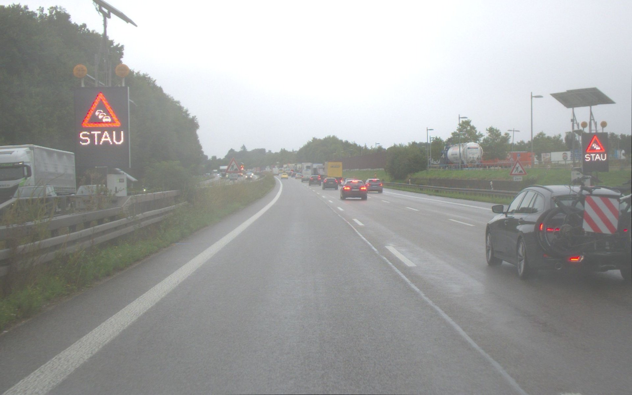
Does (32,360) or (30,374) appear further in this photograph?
(32,360)

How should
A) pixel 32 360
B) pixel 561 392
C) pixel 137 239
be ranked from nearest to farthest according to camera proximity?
pixel 561 392 → pixel 32 360 → pixel 137 239

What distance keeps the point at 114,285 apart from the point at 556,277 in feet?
20.9

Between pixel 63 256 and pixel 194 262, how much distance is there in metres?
5.82

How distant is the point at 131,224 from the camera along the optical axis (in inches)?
844

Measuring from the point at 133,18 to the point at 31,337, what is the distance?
19125 mm

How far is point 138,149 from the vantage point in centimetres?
2873

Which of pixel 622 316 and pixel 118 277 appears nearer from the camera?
pixel 622 316

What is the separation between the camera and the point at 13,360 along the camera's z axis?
967 cm

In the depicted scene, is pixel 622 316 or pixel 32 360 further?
pixel 622 316

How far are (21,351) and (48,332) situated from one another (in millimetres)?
1228

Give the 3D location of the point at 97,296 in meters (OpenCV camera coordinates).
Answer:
(-2.91, 1.37, 15.13)

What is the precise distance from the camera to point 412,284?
16835 millimetres

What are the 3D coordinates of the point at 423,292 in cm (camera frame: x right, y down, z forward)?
(150, 136, 1553)

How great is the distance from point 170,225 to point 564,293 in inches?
614

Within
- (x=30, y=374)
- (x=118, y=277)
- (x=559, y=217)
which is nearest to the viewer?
(x=30, y=374)

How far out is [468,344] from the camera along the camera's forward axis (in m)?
10.8

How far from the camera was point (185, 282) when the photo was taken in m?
17.1

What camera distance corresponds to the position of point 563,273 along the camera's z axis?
49.8 ft

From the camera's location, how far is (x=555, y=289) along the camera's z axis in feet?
49.9

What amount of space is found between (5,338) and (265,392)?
3.93m

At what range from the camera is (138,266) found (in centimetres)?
1951

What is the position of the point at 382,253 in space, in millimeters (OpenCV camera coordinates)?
(1440, 1263, 23709)
